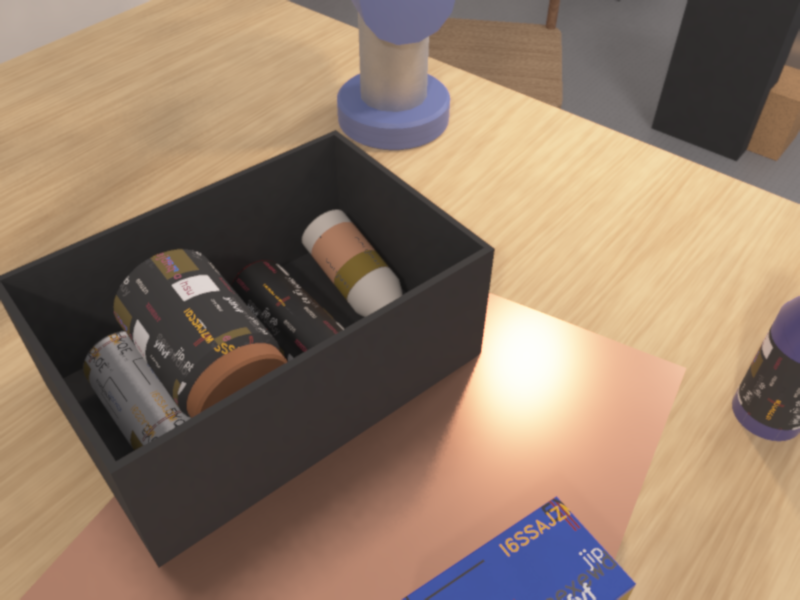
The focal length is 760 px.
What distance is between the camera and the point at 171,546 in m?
0.505

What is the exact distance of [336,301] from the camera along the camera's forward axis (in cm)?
68.1

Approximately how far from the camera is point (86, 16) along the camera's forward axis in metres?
1.043

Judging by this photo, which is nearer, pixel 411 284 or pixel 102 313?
pixel 102 313

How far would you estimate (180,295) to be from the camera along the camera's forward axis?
0.516 m

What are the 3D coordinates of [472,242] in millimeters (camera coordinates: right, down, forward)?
(54, -43, 567)

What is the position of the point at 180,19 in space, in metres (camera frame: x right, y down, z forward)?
(-0.311, -0.397, 1.069)

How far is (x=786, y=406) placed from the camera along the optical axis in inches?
21.80

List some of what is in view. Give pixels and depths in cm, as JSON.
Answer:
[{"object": "jar", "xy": [193, 330], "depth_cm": 49.9}]

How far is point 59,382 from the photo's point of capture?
1.537 ft

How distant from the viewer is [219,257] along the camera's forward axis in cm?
65.4

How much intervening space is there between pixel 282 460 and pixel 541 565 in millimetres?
195

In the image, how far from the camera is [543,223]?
0.763 m

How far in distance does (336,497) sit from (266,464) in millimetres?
60

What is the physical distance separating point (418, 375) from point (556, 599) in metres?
0.213

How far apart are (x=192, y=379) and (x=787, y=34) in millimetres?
2147

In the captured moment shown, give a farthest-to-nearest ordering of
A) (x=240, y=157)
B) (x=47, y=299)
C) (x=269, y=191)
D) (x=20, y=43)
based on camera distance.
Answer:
(x=20, y=43) > (x=240, y=157) > (x=269, y=191) > (x=47, y=299)
